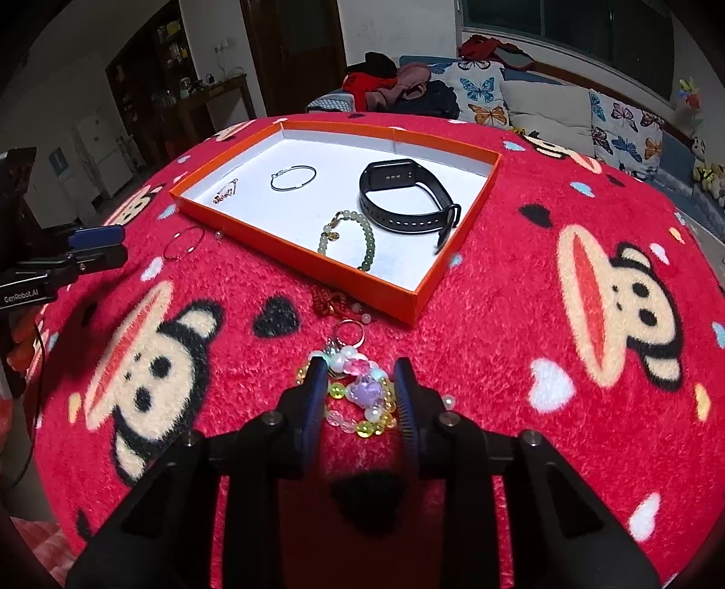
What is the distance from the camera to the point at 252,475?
53 millimetres

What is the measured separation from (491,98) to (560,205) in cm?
148.7

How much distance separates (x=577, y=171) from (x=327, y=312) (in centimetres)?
34.6

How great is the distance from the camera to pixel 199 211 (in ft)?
0.722

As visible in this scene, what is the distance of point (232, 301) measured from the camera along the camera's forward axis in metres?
0.174

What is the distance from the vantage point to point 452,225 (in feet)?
0.606

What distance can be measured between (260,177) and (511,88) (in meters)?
1.601

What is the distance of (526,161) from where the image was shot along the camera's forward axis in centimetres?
26.1

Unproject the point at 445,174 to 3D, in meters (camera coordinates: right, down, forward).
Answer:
(0.079, -0.117, 0.241)

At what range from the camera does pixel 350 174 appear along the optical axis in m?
0.256

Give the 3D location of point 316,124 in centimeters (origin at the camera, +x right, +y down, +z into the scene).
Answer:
(-6.0, -22.0, 30.5)

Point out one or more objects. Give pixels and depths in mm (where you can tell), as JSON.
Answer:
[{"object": "dark door", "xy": [295, 50]}, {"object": "colourful bead bracelet", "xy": [358, 390]}, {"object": "orange tray", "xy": [290, 254], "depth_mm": 166}, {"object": "thin wire bangle", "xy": [184, 243]}, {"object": "black watch band", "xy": [403, 200]}, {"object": "red knotted charm", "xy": [331, 301], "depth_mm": 163}]

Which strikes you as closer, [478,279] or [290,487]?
[290,487]

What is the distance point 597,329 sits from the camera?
13.2cm

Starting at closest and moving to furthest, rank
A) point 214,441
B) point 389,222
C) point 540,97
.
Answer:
point 214,441 < point 389,222 < point 540,97

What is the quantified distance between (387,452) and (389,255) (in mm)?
120

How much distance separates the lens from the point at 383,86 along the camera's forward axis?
113.3 centimetres

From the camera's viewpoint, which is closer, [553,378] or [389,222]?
[553,378]
